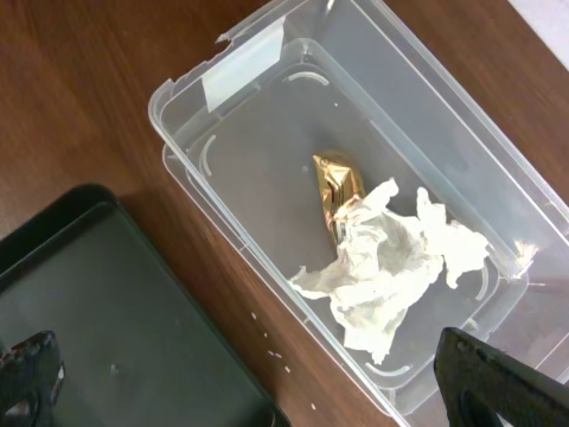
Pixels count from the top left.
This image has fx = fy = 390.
Q: The gripper must shift which way to line up with the gold wrapper, left or right?
[A] right
[B] left
A: A
Q: How far is the shallow black tray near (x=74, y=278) from the end of the gripper fingers?
[A] 76.5 cm
[B] 28.7 cm
[C] 46.9 cm
[D] 17.6 cm
A: B
Q: After going 10 cm forward, am I still short of the gold wrapper?
[A] No
[B] Yes
A: B
